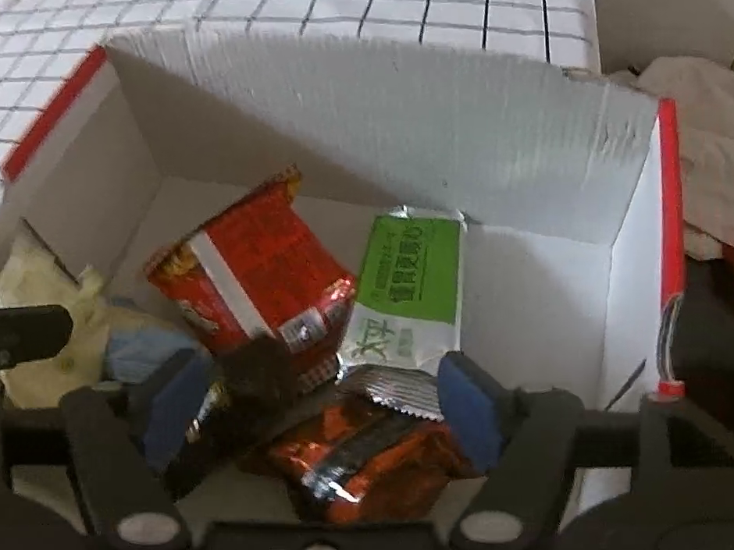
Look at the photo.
### I want to know how far the green packet @ 406,313 is from the camera. Measure in cm.
about 23.3 cm

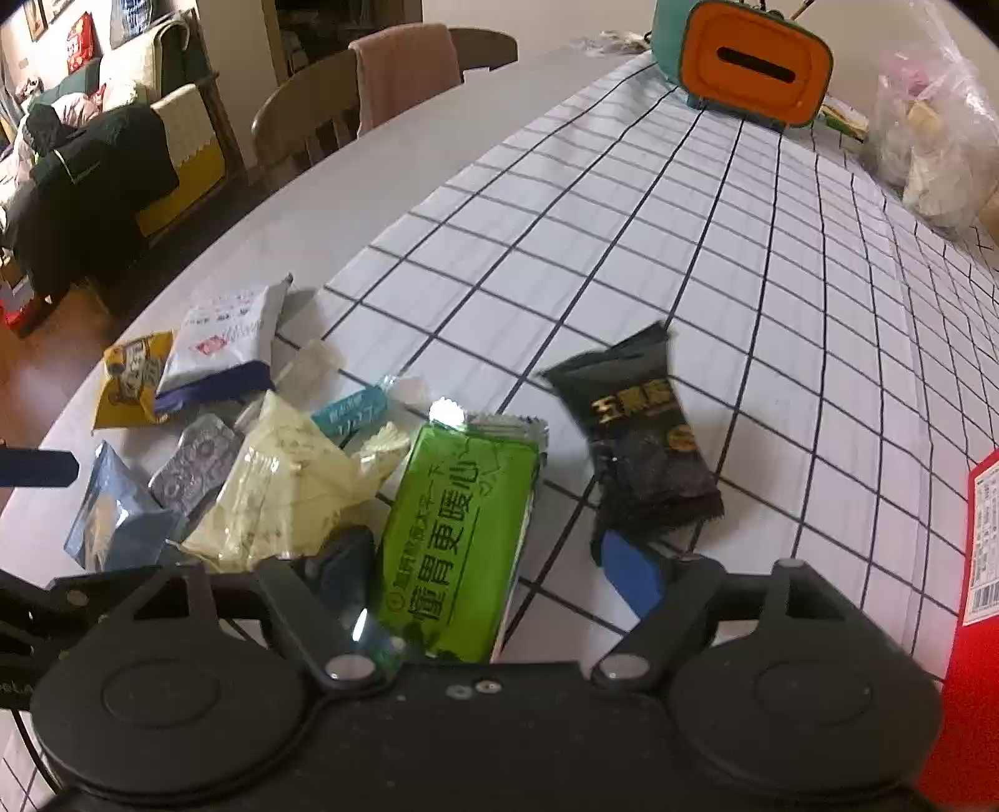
### I want to know how far the dark snack packet @ 657,483 is from the camera. Measure in cm.
about 15.2 cm

